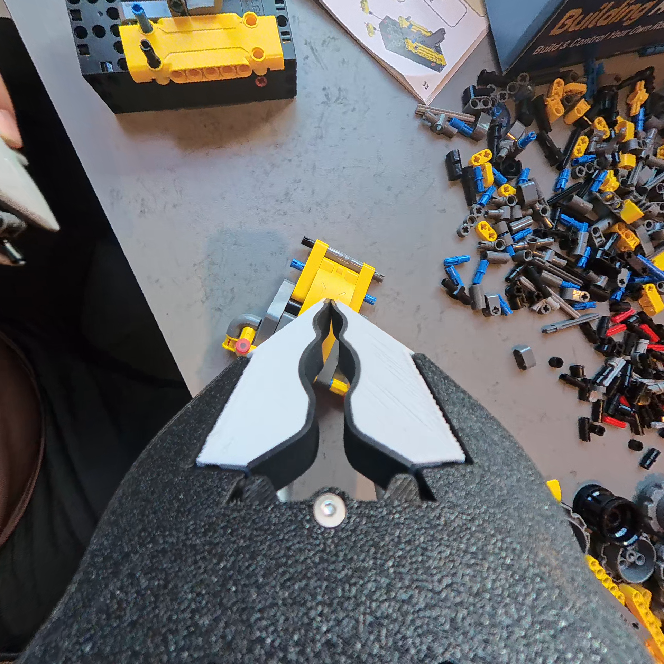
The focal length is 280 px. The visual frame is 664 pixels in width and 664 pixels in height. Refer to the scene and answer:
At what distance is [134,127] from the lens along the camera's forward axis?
0.160m

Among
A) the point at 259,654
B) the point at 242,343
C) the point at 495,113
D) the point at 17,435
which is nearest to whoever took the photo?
the point at 259,654

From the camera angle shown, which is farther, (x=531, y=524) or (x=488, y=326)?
(x=488, y=326)

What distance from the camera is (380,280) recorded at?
0.176 meters

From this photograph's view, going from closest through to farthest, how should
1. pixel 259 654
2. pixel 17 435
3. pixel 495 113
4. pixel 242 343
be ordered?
pixel 259 654
pixel 242 343
pixel 495 113
pixel 17 435

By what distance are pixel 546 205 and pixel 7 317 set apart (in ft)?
1.452

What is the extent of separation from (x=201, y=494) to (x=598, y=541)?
0.273 metres

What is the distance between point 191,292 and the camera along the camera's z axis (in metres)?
0.164

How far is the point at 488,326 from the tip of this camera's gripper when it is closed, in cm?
11.3

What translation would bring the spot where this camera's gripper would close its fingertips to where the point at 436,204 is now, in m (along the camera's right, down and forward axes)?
(0.070, -0.070, 0.031)

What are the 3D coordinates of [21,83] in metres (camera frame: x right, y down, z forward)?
(-0.285, -0.228, 0.255)

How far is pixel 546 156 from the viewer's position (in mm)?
193

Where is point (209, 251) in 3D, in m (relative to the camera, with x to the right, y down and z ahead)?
(-0.073, -0.048, 0.165)

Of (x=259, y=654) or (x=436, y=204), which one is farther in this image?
(x=436, y=204)

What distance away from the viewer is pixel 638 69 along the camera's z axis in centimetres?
20.3

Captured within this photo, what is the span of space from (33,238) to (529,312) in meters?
0.418

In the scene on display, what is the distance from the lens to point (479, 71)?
0.187 m

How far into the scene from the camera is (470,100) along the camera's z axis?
17.8 cm

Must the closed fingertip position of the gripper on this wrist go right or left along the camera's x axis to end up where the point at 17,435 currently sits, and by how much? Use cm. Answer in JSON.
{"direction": "left", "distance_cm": 24.7}

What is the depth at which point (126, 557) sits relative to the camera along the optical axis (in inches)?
1.91

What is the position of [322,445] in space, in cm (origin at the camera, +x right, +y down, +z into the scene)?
(-0.6, 7.1, 17.4)

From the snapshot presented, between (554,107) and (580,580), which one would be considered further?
(554,107)

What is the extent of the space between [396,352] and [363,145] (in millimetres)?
148

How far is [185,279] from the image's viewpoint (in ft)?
0.537

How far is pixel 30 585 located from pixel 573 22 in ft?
1.752

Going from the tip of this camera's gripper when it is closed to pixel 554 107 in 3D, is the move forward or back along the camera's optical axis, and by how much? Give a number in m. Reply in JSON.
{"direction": "forward", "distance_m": 0.033}

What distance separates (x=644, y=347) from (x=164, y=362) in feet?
1.303
